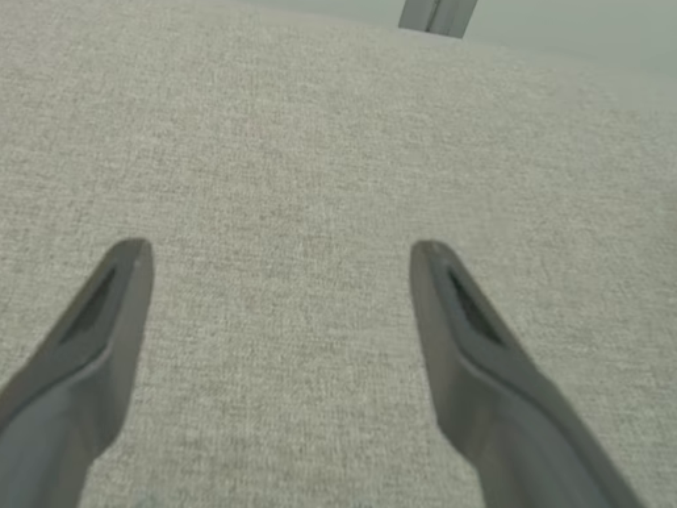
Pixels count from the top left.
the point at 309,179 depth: 23.9 cm
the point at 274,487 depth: 15.5 cm
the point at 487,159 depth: 27.8 cm
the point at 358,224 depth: 22.7 cm
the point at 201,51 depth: 29.6 cm
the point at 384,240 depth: 22.4 cm
